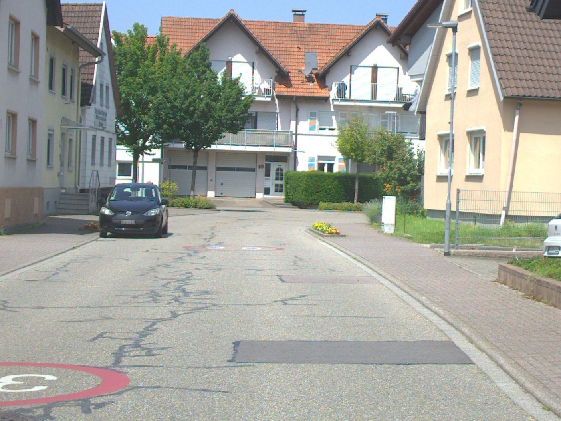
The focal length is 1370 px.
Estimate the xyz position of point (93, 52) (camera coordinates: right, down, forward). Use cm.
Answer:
(-789, -660, 5767)

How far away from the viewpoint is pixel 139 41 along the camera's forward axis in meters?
67.6

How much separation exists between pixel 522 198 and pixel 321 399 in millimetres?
32376

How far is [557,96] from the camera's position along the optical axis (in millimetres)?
41210

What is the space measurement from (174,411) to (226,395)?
799mm

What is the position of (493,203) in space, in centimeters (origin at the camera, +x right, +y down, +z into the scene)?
(672, -23, 4308)

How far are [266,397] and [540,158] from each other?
3271 centimetres

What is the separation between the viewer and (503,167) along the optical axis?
138 feet

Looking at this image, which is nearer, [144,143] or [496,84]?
[496,84]

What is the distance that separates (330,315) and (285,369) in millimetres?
4656

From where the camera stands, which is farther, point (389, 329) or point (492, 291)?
point (492, 291)

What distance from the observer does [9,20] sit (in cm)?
3403

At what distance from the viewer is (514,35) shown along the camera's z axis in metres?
42.4

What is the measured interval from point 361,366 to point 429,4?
4708cm

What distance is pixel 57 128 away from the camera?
154 ft

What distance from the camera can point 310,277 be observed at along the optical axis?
71.5 feet

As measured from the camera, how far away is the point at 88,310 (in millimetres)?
16235

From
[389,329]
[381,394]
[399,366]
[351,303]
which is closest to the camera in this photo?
[381,394]

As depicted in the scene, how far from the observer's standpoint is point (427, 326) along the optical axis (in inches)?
581

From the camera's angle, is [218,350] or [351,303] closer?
[218,350]

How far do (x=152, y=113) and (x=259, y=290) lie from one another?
47216mm

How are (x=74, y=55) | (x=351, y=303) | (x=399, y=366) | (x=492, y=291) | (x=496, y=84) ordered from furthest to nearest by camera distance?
1. (x=74, y=55)
2. (x=496, y=84)
3. (x=492, y=291)
4. (x=351, y=303)
5. (x=399, y=366)

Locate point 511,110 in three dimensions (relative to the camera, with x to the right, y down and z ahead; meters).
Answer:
(7.05, -3.03, 41.69)
